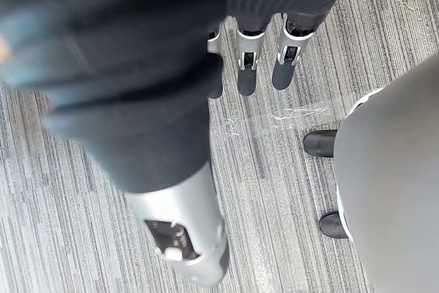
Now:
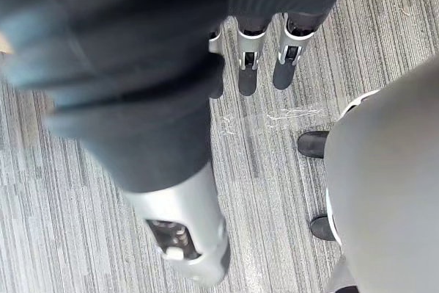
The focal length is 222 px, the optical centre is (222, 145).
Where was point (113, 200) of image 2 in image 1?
[121, 204]
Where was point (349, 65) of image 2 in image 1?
[353, 62]
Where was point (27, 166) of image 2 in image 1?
[33, 173]
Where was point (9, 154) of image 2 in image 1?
[15, 162]
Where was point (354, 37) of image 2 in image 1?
[358, 34]
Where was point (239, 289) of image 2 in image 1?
[249, 290]
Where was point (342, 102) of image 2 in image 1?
[348, 100]
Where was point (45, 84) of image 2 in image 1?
on the gripper
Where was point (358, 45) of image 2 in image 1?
[362, 41]
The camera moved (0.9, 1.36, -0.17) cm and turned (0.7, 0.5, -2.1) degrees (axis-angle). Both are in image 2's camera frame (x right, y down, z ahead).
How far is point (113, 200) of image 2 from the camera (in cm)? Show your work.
In image 1: (121, 204)
Lens distortion: small
With the camera's turn undone = (121, 204) rotated by (-0.7, -0.5, 2.1) degrees = (116, 203)
Disparity in x = 116 − 113 = 3 px, too small to triangulate
Depth by eye ≈ 76.3 cm
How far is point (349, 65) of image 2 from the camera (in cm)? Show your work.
In image 1: (353, 62)
Lens distortion: small
With the camera's turn undone = (353, 62) rotated by (-0.7, -0.5, 2.1) degrees = (353, 70)
Disparity in y = 70 − 65 = 5 px, too small to triangulate
Depth by eye ≈ 53.7 cm
